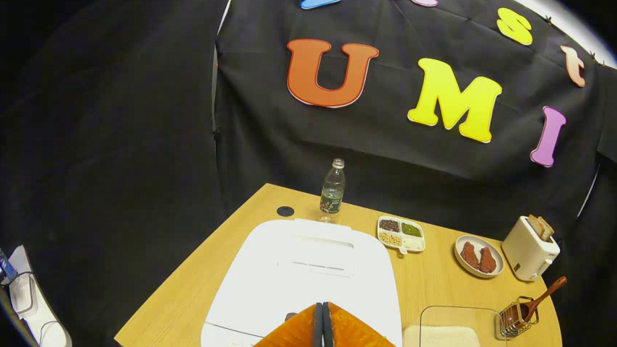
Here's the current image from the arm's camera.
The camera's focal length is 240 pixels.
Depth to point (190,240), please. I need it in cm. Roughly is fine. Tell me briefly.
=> Looks like 93 centimeters.
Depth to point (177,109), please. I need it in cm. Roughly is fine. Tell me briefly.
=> Looks like 73 centimeters.
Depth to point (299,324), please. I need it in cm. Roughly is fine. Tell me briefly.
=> Looks like 10 centimeters.
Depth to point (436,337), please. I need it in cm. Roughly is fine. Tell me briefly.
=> Looks like 29 centimeters.
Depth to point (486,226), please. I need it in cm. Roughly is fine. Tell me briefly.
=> Looks like 72 centimeters.
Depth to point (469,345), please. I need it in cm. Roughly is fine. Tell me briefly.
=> Looks like 25 centimeters.
